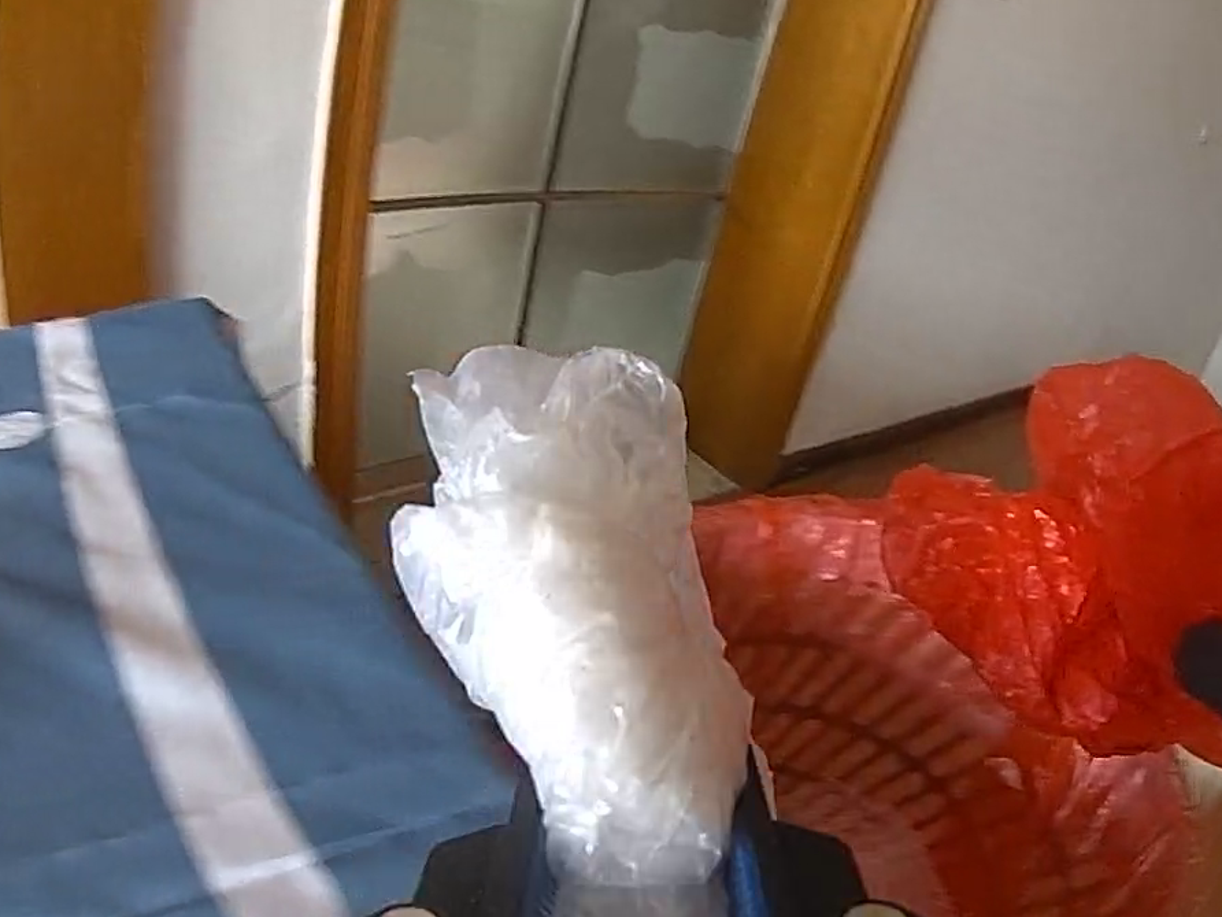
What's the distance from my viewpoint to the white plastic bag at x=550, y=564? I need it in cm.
about 11.0 centimeters
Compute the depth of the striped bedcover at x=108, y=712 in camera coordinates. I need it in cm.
about 21.5 centimeters
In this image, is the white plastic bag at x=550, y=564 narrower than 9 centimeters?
yes
